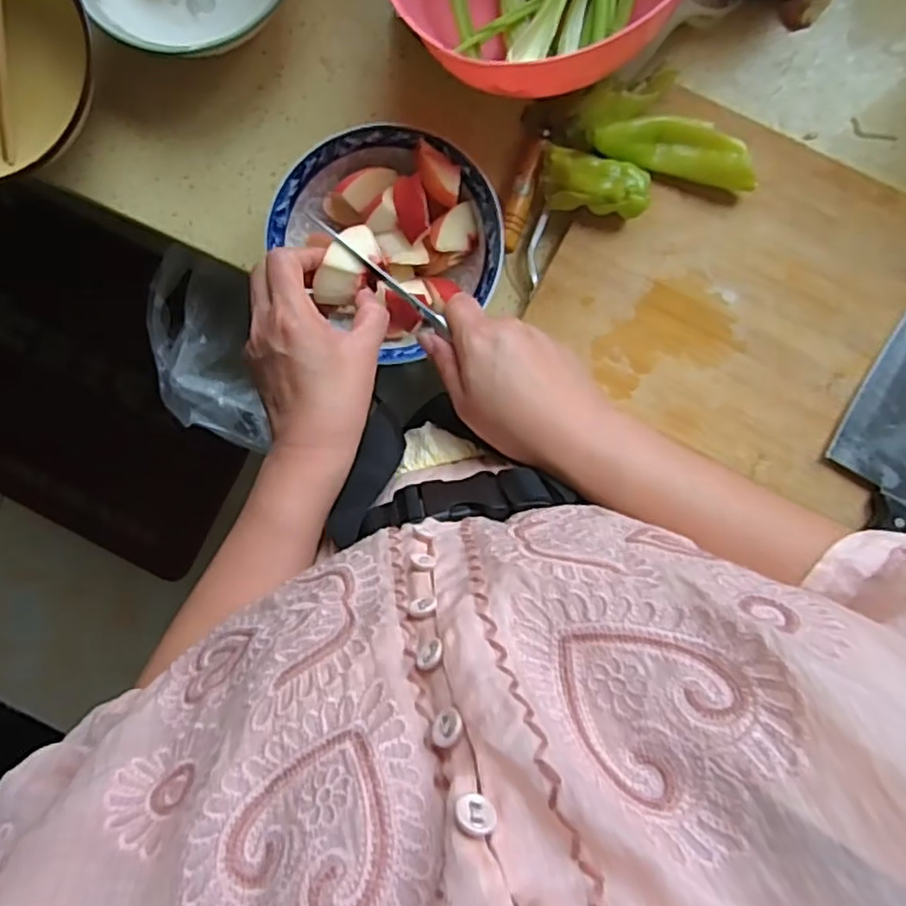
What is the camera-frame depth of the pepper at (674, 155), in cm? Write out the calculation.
Opposite edges: (594, 132), (754, 169)
Real size parallel to the image plane ≈ 12.1 cm
Apparent size = √((754 − 594)² + (169 − 132)²) = 164 px
Focal length ≈ 680 px
Distance from the camera = focal length × real size ÷ apparent size = 680 × 12.1 ÷ 164 = 50.2 cm
